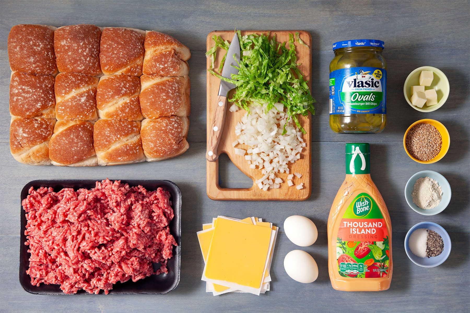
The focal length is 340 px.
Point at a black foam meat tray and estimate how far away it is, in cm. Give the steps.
Location: (118, 287)
Opposite edges: (21, 237), (180, 247)
Span in the image = √((180 − 21)² + (247 − 237)²) = 159 px
Actual span ≈ 23.5 cm
Depth = focal length × actual span ÷ span in the image = 340 × 23.5 ÷ 159 = 50.3 cm
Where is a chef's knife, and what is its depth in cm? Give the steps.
Location: (223, 99)
Opposite edges: (209, 160), (236, 34)
Span in the image = √((236 − 209)² + (160 − 34)²) = 129 px
Actual span ≈ 19.1 cm
Depth = focal length × actual span ÷ span in the image = 340 × 19.1 ÷ 129 = 50.3 cm
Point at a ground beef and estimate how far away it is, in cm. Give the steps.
Location: (97, 235)
Opposite edges: (25, 242), (169, 228)
Span in the image = √((169 − 25)² + (242 − 228)²) = 145 px
Actual span ≈ 20.8 cm
Depth = focal length × actual span ÷ span in the image = 340 × 20.8 ÷ 145 = 48.8 cm
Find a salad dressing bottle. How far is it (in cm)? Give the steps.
Location: (360, 229)
Opposite edges: (357, 143), (361, 291)
Span in the image = √((361 − 357)² + (291 − 143)²) = 148 px
Actual span ≈ 21.4 cm
Depth = focal length × actual span ÷ span in the image = 340 × 21.4 ÷ 148 = 49.2 cm
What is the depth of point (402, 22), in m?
0.52
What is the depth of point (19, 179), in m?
0.53
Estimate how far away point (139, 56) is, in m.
0.50
